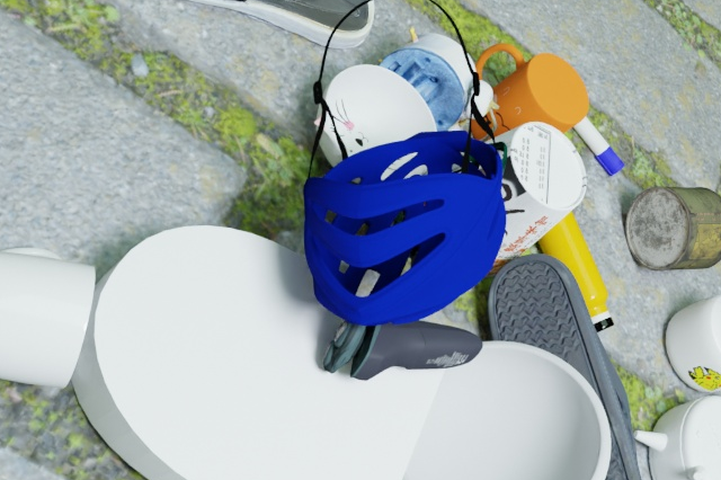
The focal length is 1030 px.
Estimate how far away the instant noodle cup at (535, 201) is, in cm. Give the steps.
Opposite edges: (523, 123), (522, 253)
Actual size ~ 11.9 cm
Size in the image = sqrt((523 - 522)**2 + (253 - 123)**2) = 130 px
Distance from the camera = focal length * actual size / size in the image = 1030 * 11.9 / 130 = 94.3 cm
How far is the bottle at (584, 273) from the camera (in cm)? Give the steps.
Opposite edges: (555, 225), (602, 331)
Actual size ~ 11.5 cm
Size in the image = sqrt((602 - 555)**2 + (331 - 225)**2) = 116 px
Distance from the camera = focal length * actual size / size in the image = 1030 * 11.5 / 116 = 102.1 cm
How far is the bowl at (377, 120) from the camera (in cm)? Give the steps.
Opposite edges: (319, 147), (430, 109)
Actual size ~ 10.4 cm
Size in the image = sqrt((430 - 319)**2 + (147 - 109)**2) = 117 px
Distance from the camera = focal length * actual size / size in the image = 1030 * 10.4 / 117 = 91.6 cm
